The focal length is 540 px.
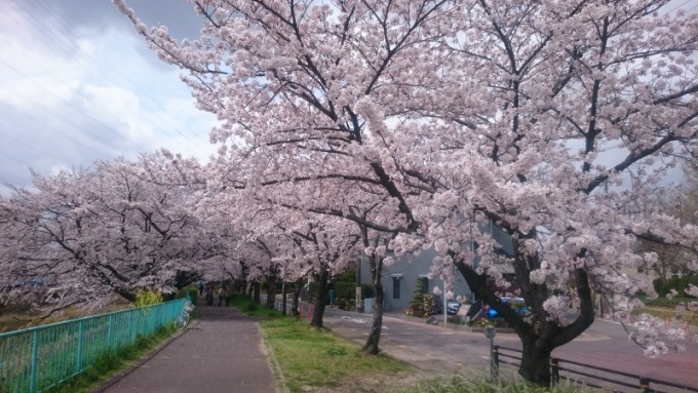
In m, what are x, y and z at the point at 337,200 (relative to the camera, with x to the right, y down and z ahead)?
(-0.22, 0.08, 10.06)

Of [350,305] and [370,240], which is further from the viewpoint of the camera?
[350,305]

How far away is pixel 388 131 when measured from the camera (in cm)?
697

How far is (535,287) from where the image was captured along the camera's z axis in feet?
25.0

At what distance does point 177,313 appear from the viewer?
73.2 feet

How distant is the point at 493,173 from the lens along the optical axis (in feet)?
19.5

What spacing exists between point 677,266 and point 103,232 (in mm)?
21178

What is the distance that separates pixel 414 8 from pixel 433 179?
2.63 m

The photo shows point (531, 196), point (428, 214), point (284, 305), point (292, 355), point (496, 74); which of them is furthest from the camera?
point (284, 305)

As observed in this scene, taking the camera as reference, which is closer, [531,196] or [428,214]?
[531,196]

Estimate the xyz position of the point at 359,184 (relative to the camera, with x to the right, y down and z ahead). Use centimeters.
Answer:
(20, -23, 1008)

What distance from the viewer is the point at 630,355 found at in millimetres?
18391

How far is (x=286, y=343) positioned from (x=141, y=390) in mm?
7378

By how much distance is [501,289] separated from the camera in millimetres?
9648

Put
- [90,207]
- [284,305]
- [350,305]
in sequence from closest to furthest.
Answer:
[90,207]
[284,305]
[350,305]

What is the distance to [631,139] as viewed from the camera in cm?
772

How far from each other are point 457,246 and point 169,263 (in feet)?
67.2

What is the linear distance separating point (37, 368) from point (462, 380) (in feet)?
19.4

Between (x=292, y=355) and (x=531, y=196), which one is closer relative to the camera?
(x=531, y=196)

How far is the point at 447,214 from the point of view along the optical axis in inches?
251

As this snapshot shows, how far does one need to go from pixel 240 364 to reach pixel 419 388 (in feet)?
20.4

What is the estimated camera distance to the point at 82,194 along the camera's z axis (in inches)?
915

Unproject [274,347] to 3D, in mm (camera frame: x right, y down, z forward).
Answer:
(-2147, 4353, 15523)
